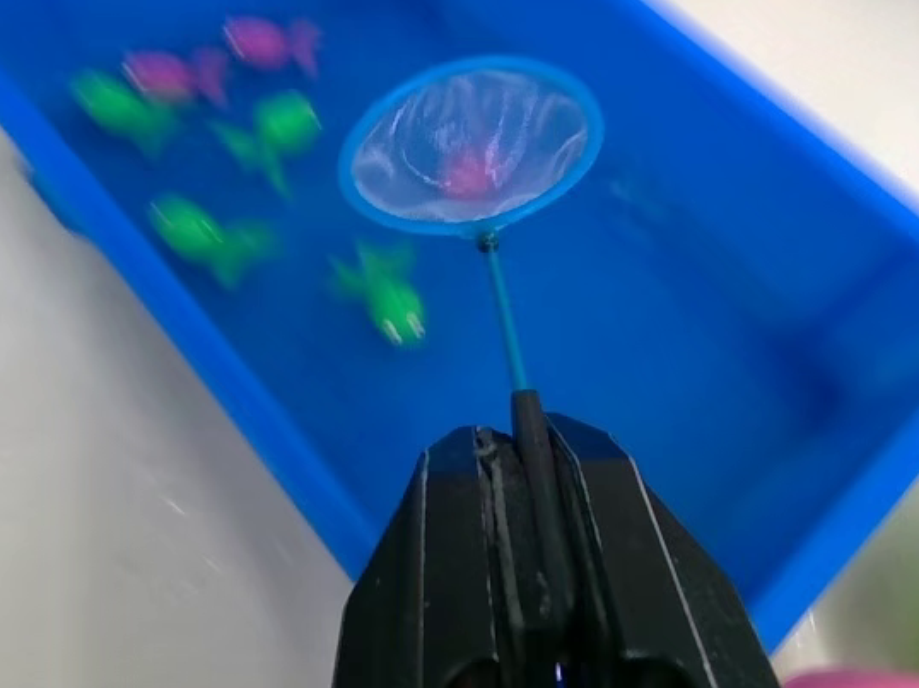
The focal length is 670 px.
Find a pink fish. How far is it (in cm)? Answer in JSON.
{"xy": [269, 46], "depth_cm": 27.0}
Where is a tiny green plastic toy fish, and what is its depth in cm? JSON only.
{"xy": [378, 282], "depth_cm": 22.7}
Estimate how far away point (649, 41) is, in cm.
22.2
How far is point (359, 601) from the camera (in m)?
0.063
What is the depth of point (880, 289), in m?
0.206
